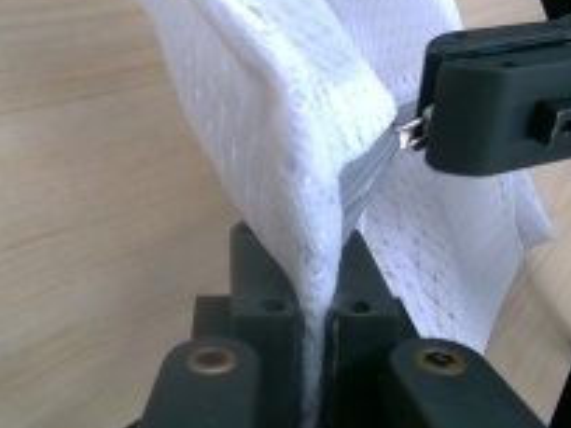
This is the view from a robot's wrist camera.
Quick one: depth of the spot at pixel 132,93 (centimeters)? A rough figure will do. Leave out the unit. 14
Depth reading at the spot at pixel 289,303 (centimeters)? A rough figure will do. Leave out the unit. 8
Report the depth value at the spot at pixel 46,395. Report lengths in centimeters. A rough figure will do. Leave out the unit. 11
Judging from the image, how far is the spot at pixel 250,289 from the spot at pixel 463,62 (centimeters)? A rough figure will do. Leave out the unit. 7
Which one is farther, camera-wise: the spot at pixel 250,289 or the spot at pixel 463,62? spot at pixel 463,62
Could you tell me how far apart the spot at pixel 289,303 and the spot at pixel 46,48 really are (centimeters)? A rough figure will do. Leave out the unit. 8
